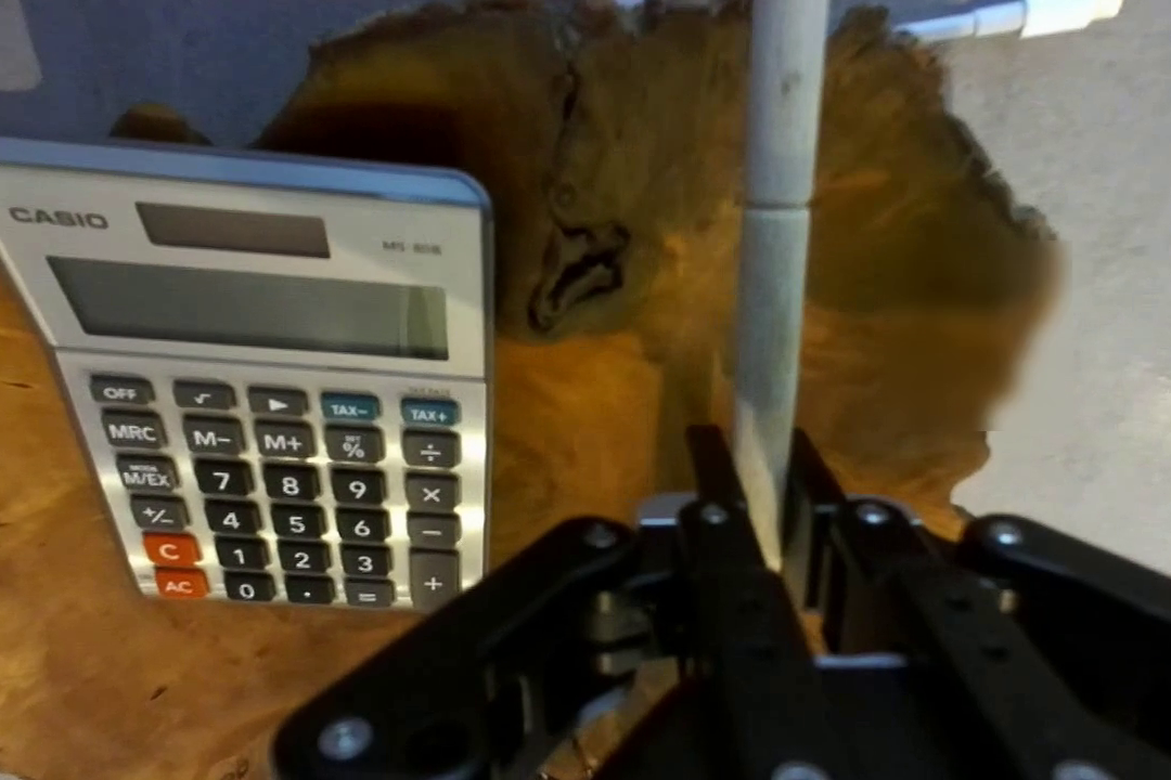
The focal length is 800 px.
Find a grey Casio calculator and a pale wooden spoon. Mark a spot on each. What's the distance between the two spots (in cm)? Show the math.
Grey Casio calculator: pixel (273, 369), depth ≈ 18.3 cm
Pale wooden spoon: pixel (785, 218), depth ≈ 13.3 cm
Difference in the image plane ≈ 10.9 cm
Depth difference = 18.3 − 13.3 = 5.0 cm
Distance = √(difference in the image plane² + depth difference²) = √(10.9² + 5.0²) = 12.0 cm
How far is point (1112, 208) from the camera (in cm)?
19.3
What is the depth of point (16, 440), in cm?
21.9
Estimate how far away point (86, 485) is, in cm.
23.1
